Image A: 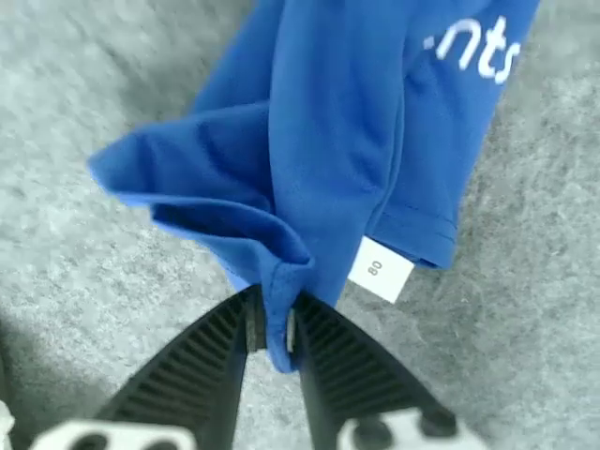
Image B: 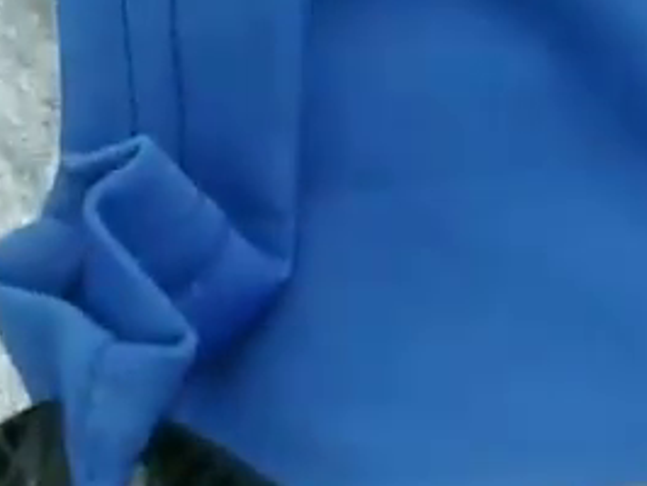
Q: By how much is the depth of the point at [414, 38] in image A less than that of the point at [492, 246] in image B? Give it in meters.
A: 0.032
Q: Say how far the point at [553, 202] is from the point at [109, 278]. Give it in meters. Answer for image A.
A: 0.206
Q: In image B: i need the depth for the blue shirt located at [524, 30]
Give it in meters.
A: 0.164
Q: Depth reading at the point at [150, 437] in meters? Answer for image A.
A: 0.072
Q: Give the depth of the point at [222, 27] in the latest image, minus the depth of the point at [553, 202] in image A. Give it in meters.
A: -0.037
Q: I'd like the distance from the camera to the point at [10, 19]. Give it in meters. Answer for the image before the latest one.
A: 0.161
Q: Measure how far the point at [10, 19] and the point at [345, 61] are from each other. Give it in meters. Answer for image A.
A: 0.130
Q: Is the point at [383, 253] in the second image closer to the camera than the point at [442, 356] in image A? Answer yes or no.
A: yes
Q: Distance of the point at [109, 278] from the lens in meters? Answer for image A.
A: 0.201
